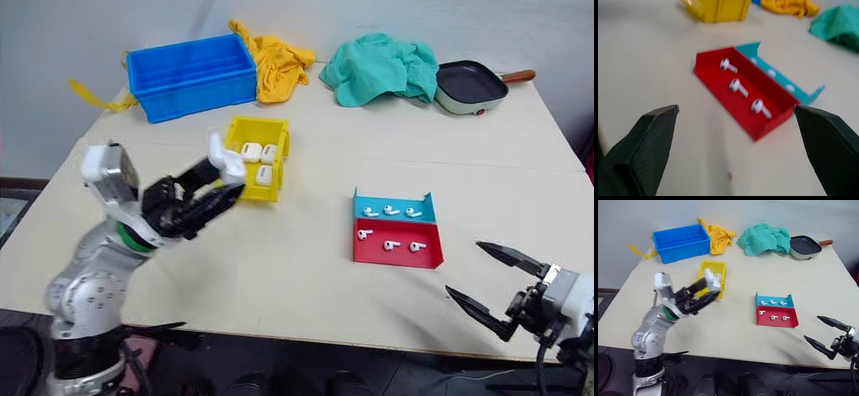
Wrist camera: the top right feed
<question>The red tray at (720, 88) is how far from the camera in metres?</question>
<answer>0.250 meters.</answer>
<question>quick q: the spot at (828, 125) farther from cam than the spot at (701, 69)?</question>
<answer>No.</answer>
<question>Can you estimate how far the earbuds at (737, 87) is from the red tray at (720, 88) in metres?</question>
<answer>0.026 meters.</answer>
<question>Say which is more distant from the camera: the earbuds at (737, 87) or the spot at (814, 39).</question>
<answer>The spot at (814, 39).</answer>
